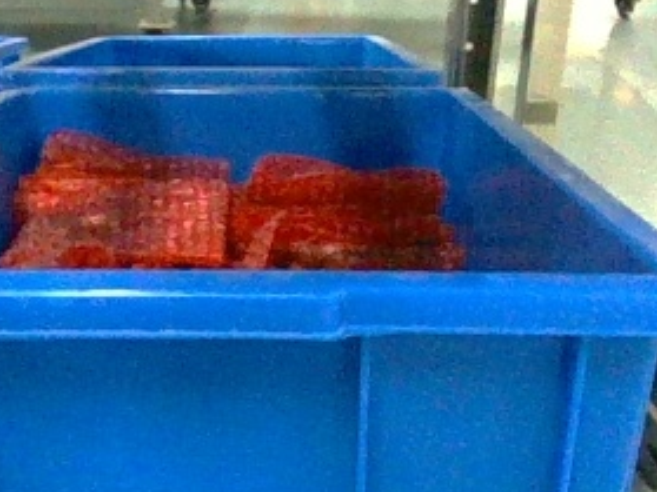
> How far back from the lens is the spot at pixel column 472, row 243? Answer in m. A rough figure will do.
0.60 meters
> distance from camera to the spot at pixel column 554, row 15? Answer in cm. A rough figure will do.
100 centimeters
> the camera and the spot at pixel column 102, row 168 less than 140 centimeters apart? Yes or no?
yes
